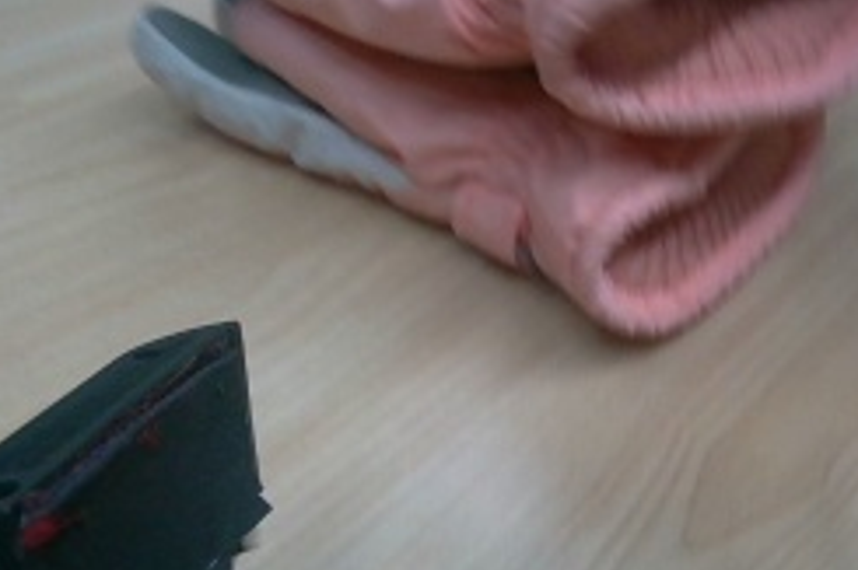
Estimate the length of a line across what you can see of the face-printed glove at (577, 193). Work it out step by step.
Real span ≈ 18.5 cm
Opposite edges: (203, 117), (779, 235)
Apparent span = √((779 − 203)² + (235 − 117)²) = 588 px
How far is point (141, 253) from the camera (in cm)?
21.3
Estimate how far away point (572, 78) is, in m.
0.160
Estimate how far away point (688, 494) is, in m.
0.158
